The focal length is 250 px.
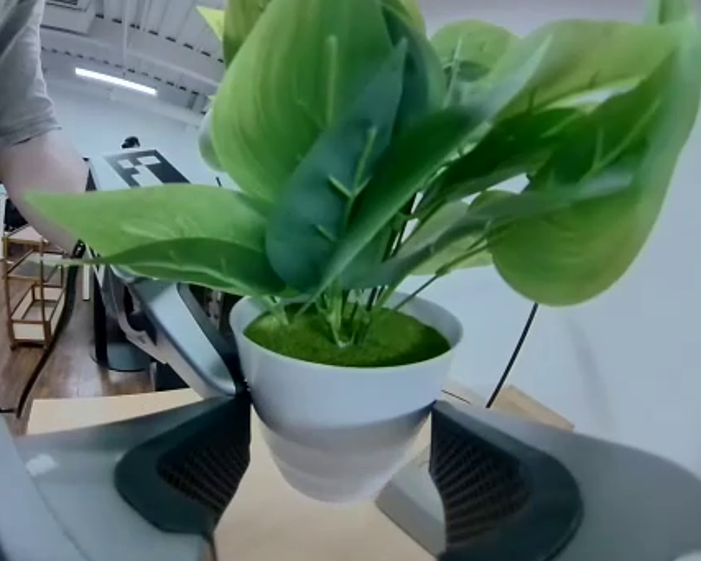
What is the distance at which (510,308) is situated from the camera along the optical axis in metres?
0.660

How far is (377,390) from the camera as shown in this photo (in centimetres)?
6.4

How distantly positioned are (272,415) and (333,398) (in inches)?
1.05

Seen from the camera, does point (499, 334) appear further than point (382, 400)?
Yes

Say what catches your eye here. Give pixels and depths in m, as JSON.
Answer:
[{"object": "potted plant", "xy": [344, 392], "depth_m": 0.063}]

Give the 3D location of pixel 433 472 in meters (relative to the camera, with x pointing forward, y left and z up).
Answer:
(0.076, -0.031, -0.071)

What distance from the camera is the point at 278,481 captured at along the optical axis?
0.279 meters

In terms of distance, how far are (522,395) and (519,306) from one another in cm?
24.9

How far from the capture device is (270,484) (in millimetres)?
270

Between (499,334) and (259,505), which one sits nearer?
(259,505)

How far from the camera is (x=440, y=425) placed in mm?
76

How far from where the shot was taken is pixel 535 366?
23.15 inches

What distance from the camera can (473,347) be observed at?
2.364 ft

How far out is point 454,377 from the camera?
74.2cm

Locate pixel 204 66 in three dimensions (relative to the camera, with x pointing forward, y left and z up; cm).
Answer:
(237.6, 190.2, 286.6)

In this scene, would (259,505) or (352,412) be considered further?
(259,505)

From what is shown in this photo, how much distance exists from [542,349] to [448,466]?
28.74 inches

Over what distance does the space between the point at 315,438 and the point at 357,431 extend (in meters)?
0.014
